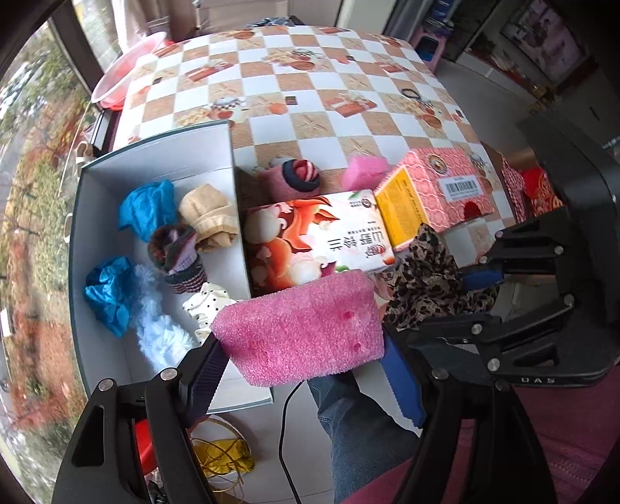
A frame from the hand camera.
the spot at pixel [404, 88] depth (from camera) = 39.5 cm.
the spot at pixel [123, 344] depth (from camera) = 23.9 cm.
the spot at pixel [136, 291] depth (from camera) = 22.3 cm.
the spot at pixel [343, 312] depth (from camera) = 9.3 cm.
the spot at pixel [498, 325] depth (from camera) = 9.7 cm.
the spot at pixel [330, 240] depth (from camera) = 23.7 cm.
